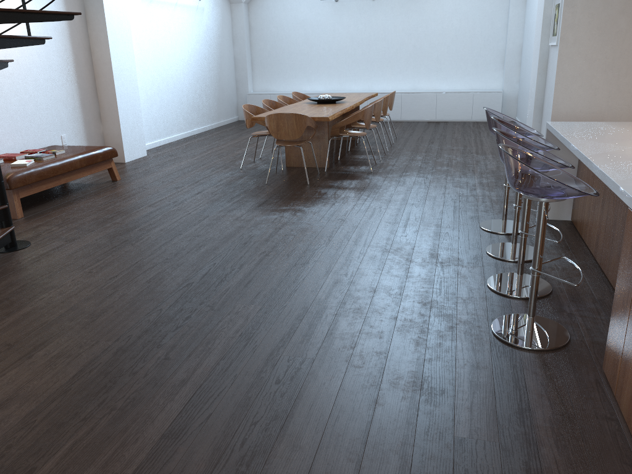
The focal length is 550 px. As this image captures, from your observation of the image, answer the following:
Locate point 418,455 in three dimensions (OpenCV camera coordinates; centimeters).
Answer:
(39, 84, 210)

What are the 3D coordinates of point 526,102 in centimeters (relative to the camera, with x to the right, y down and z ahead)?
(378, -243, 984)

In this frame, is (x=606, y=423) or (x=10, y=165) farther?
(x=10, y=165)

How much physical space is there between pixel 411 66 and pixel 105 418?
10943mm

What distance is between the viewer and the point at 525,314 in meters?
3.15

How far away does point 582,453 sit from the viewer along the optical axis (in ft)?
6.86

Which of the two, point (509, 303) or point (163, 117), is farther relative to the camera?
point (163, 117)

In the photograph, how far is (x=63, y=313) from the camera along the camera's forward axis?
3360 millimetres

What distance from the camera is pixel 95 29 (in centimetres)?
756

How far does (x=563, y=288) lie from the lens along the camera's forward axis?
3.51 m

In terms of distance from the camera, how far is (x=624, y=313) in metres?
2.33

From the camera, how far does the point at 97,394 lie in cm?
254

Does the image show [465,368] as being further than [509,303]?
No

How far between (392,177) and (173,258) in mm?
3336

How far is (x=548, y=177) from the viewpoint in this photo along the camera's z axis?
8.06 feet

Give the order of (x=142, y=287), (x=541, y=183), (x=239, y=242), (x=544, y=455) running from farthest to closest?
1. (x=239, y=242)
2. (x=142, y=287)
3. (x=541, y=183)
4. (x=544, y=455)

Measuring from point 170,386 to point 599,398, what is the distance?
76.6 inches

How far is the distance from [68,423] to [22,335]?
1.00 m

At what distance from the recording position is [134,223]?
514 centimetres

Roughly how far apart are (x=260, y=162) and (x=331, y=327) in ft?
16.8

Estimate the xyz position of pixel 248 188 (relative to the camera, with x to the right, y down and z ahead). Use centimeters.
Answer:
(-78, -56, 635)

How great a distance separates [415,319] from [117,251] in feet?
8.29

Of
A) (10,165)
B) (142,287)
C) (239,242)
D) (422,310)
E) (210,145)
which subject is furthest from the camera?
(210,145)
